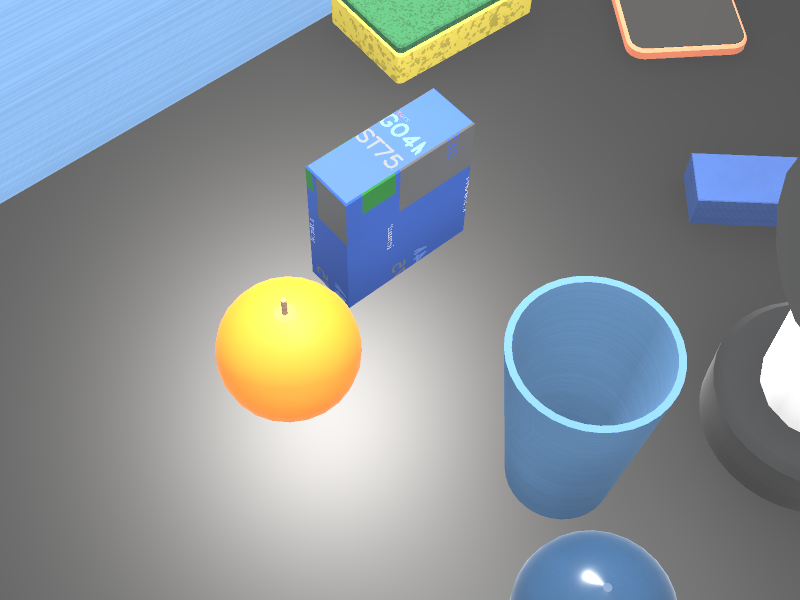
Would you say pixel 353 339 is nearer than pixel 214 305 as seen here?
Yes

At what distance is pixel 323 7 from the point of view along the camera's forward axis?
1.028m

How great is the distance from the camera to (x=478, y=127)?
64.4cm

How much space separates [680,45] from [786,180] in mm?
250

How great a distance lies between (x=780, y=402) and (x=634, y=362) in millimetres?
73

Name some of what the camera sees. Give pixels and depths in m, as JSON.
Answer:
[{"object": "box", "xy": [389, 196], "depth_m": 0.527}]

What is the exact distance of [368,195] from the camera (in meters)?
0.514

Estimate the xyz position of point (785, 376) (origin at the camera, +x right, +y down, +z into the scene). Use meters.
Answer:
(0.163, 0.032, 0.491)

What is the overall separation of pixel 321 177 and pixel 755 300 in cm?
23.1

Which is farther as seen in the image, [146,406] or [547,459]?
[146,406]

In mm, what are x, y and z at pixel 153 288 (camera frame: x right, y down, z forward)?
(-123, -6, 581)

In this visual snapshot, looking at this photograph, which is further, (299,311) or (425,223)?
(425,223)

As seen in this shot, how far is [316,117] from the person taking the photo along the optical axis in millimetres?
646

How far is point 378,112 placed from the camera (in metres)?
0.649

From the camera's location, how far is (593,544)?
0.447 meters

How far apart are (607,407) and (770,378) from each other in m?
0.071

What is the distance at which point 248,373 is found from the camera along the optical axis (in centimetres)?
50.0

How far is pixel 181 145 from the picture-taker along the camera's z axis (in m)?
0.632
